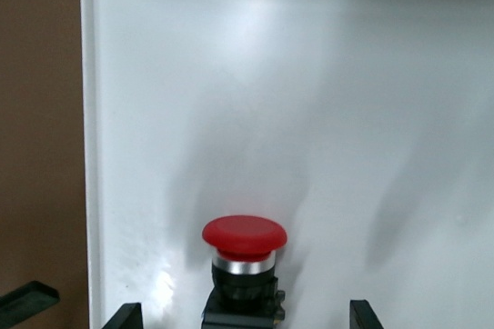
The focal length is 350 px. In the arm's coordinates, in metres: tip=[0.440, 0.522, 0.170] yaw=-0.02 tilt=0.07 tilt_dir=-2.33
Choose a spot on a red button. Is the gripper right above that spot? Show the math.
Red button: pixel (242, 298)
Going straight down, the gripper lands at: (249, 292)
Gap right in the picture ~ -0.003 m
Gap up in the picture ~ -0.003 m
Picture right, in the arm's axes = (cos(yaw), sin(yaw)) = (cos(-0.02), sin(-0.02)) = (1.000, -0.020)
Picture up, in the arm's axes = (-sin(yaw), cos(yaw)) = (0.020, 1.000)
Move = gap right * picture right + gap up * picture up = -0.003 * (1.000, -0.020) + (-0.003) * (0.020, 1.000) = (-0.003, -0.003) m
New position = tip + move = (0.440, 0.522) + (-0.003, -0.003) = (0.437, 0.519) m
Length of the move = sqrt((-0.003)**2 + (-0.003)**2) = 0.004 m
Lined up (within 0.02 m)? 0.004 < 0.02, so yes
